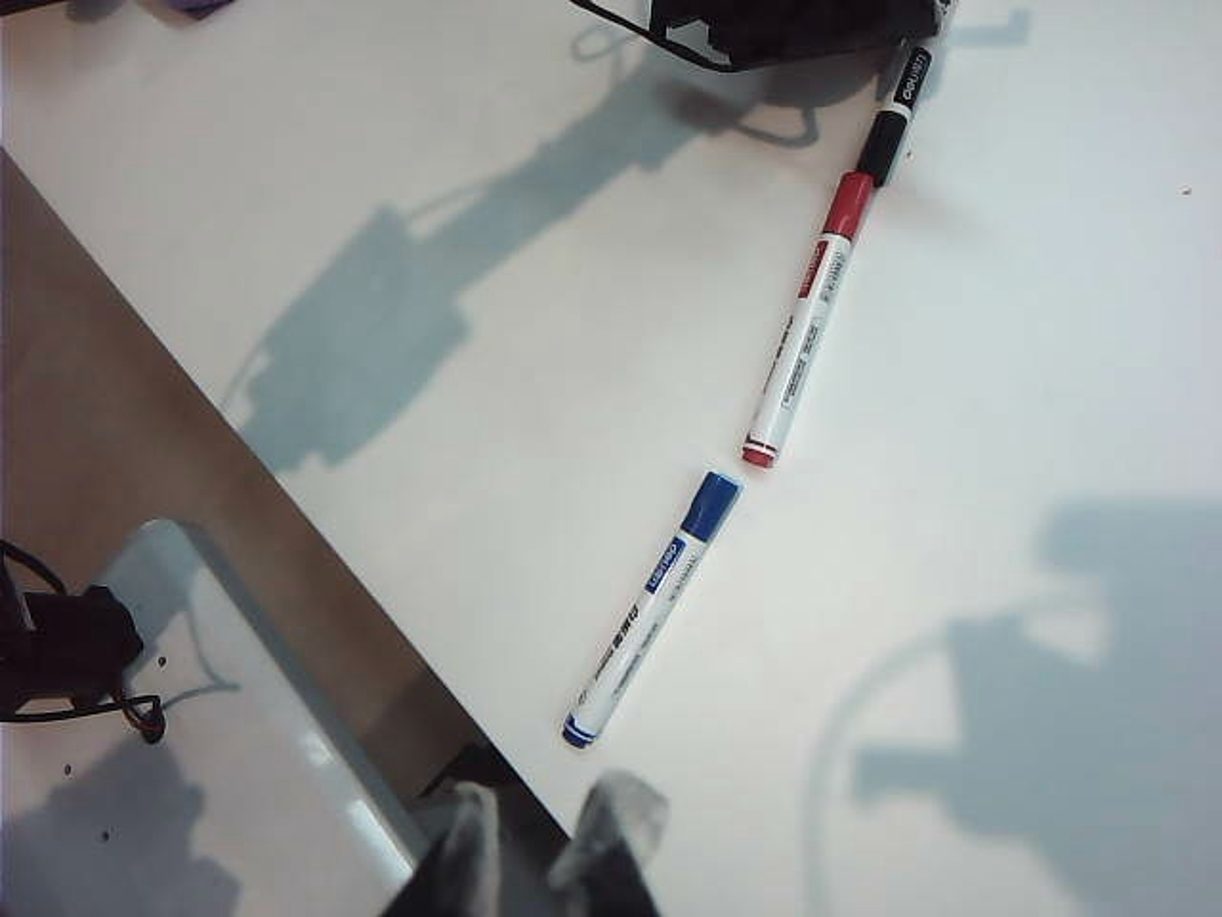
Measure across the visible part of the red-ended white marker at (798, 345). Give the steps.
True size ≈ 14.5 cm
Edges: (756, 465), (860, 173)
Apparent size = √((860 - 756)² + (465 - 173)²) = 310 px
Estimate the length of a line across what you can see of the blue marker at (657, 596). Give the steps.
True size ≈ 14.4 cm
Edges: (574, 743), (726, 478)
Apparent size = √((726 - 574)² + (743 - 478)²) = 305 px
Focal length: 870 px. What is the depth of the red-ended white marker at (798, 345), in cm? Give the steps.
Depth = focal length · true size / apparent size = 870 · 14.5 / 310 = 40.7 cm
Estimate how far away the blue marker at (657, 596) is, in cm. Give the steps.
Depth = focal length · true size / apparent size = 870 · 14.4 / 305 = 41.1 cm
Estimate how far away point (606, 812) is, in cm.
41.0
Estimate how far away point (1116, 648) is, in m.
0.35
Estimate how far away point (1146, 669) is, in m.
0.35
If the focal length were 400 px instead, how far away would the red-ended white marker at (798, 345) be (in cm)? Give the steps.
Depth = focal length · true size / apparent size = 400 · 14.5 / 310 = 18.7 cm
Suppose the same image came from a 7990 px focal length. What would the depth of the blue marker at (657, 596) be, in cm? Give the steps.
Depth = focal length · true size / apparent size = 7990 · 14.4 / 305 = 377.2 cm
